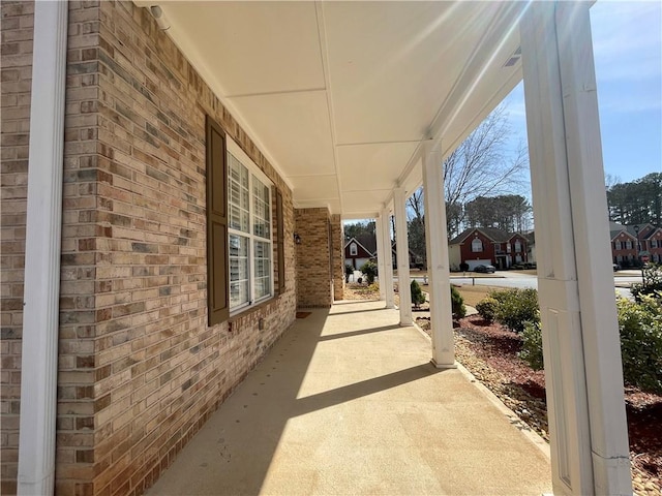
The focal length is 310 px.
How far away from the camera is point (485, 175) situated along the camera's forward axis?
14828mm

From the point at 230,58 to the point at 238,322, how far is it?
249cm

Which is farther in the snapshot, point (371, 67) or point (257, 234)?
point (257, 234)

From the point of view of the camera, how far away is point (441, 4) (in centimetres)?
197

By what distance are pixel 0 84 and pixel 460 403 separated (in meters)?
3.85

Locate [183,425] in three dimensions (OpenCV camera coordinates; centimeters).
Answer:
(-106, 128, 224)

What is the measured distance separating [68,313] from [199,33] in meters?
1.99

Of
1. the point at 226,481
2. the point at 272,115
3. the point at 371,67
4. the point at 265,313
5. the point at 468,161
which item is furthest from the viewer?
the point at 468,161

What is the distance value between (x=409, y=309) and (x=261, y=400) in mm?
4083

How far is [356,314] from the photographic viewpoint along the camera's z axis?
7805 mm

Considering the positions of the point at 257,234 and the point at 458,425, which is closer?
the point at 458,425

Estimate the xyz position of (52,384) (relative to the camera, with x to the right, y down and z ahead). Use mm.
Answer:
(-1299, 639, 1443)

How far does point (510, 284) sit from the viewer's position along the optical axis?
17625 millimetres

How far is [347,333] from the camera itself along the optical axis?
5781 mm

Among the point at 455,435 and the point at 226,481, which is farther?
the point at 455,435

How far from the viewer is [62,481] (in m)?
1.47

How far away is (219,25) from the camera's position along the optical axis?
2098mm

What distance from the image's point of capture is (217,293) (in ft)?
9.16

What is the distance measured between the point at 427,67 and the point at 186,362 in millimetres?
3058

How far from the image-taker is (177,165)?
2.27 metres

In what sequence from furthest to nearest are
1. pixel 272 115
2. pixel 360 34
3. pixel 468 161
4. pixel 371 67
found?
pixel 468 161 > pixel 272 115 > pixel 371 67 > pixel 360 34

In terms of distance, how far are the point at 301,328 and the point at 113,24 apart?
5469 mm

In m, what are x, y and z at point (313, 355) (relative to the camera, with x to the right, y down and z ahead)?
(-0.24, 1.54, 4.40)
